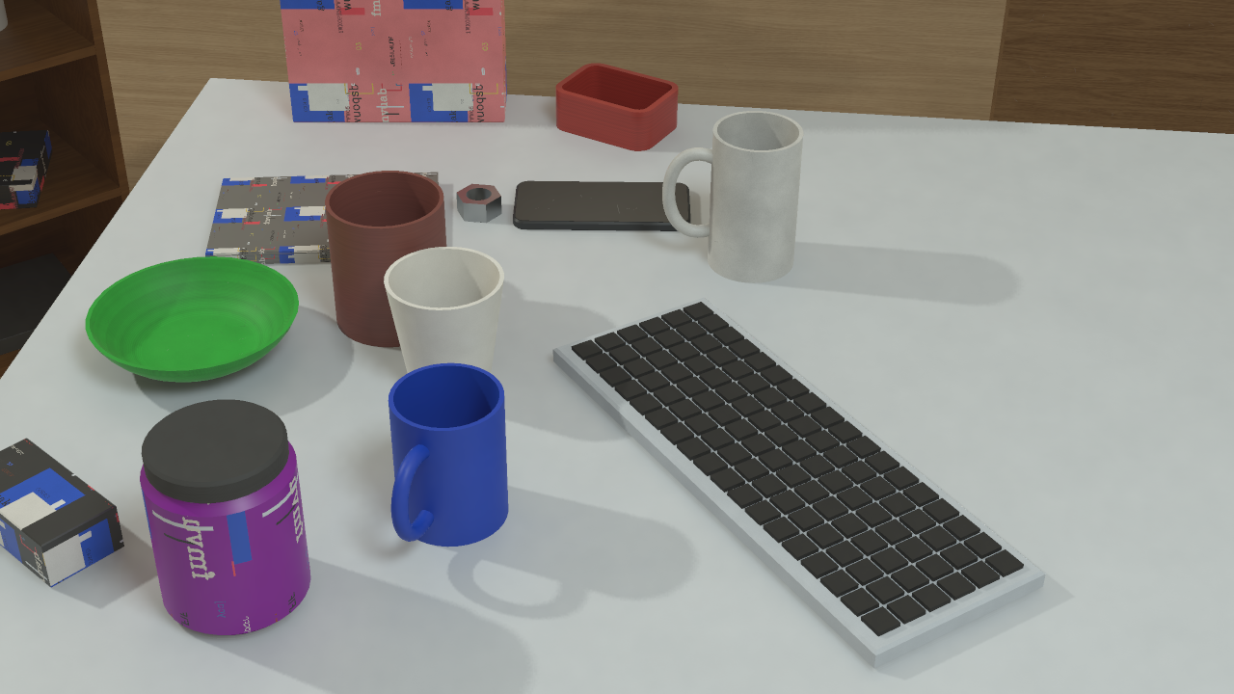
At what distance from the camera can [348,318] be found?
1239 millimetres

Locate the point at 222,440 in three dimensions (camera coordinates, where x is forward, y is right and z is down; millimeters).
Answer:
(961, -220, 52)

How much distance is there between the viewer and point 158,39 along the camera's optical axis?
3.26 meters

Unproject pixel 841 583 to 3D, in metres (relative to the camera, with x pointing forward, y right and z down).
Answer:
(1.011, 0.132, 0.139)

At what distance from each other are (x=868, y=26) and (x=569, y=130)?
1.94m

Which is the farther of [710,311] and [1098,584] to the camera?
[710,311]

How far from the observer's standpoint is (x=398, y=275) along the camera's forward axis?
1.18m

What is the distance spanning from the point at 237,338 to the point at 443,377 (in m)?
0.24

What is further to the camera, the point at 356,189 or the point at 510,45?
the point at 510,45

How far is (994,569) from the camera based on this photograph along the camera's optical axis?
1.03 m

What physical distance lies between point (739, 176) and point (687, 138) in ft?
0.83

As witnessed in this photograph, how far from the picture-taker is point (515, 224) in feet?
4.53

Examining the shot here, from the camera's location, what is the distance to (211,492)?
933mm

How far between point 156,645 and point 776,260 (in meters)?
0.56

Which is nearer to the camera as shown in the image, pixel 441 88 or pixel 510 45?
pixel 441 88

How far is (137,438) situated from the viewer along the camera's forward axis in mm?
1150

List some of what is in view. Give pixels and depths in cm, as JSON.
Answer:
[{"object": "nut", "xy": [479, 202], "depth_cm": 138.1}, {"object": "jar", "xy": [225, 517], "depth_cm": 94.0}]

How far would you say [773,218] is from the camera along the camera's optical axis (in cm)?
128.7
